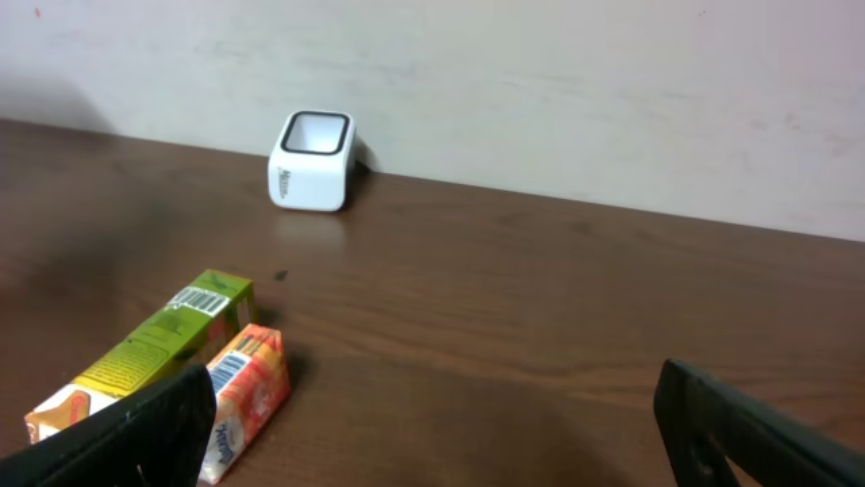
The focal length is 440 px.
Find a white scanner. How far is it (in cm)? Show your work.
Pixel: (311, 164)
Edge pixels: (269, 158), (353, 162)
Size in pixels = √((353 − 269)² + (162 − 158)²) = 84 px
True size ≈ 9.2 cm
Distance = focal length × true size / size in pixels = 440 × 9.2 / 84 = 48.2 cm
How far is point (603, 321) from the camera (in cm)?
37.7
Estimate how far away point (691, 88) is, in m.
0.502
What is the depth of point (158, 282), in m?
0.380
